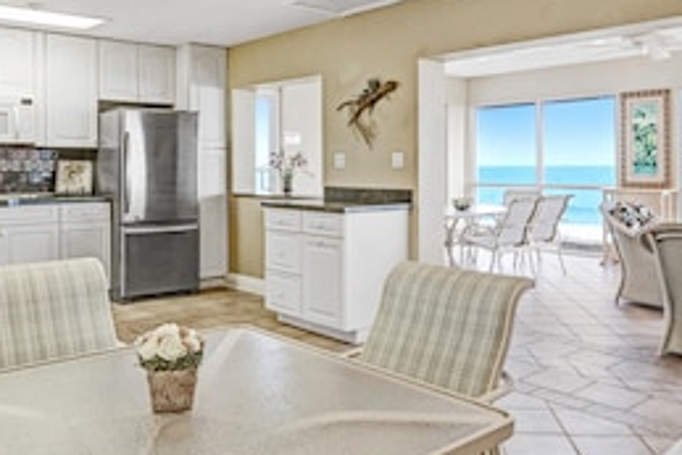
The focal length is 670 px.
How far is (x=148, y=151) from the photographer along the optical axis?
228 inches

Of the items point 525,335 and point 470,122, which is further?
point 470,122

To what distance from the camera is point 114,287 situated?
586cm

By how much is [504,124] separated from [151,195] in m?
5.84

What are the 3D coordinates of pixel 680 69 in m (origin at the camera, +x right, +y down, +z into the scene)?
(3.99, -1.88, 7.69)

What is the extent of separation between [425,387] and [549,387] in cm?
221

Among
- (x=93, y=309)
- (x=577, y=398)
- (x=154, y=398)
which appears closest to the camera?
(x=154, y=398)

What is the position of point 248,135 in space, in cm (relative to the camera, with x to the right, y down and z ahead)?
(-88, -92, 643)

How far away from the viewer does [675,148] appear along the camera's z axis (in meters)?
7.81

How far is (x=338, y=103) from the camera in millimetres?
5315

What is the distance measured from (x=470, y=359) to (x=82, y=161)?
5.15 meters

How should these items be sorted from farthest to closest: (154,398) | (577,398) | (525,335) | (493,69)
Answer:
(493,69), (525,335), (577,398), (154,398)

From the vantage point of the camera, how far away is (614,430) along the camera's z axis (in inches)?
122

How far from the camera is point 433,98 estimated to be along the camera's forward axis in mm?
4674

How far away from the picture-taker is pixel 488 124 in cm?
1003

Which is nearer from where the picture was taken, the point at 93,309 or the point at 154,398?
the point at 154,398

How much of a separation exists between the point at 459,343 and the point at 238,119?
4820 mm

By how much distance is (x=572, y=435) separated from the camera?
3030 mm

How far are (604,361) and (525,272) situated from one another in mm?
3375

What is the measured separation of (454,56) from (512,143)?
5443 millimetres

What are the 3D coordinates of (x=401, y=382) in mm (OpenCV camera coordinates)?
(153, 378, 1716)

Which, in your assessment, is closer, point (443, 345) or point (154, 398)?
point (154, 398)

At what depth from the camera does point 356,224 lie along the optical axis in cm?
454
